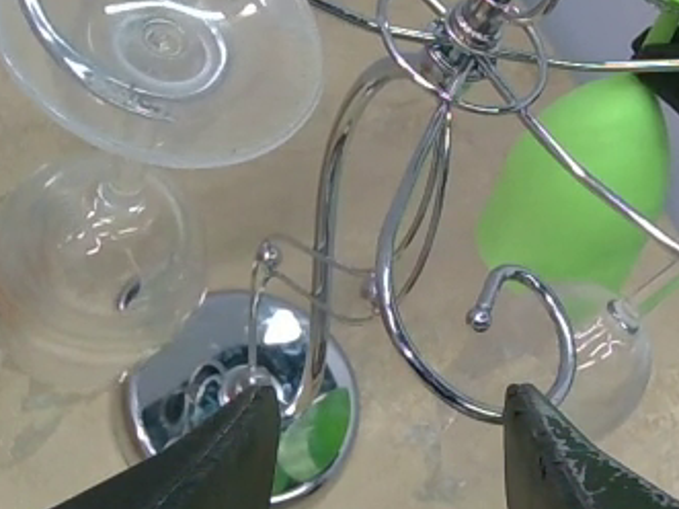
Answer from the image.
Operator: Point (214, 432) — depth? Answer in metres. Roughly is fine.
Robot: 0.12 metres.
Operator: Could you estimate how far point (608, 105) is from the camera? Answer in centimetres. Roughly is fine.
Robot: 32 centimetres.
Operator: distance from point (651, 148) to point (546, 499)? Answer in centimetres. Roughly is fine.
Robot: 26 centimetres.
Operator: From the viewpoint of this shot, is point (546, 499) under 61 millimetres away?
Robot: No.
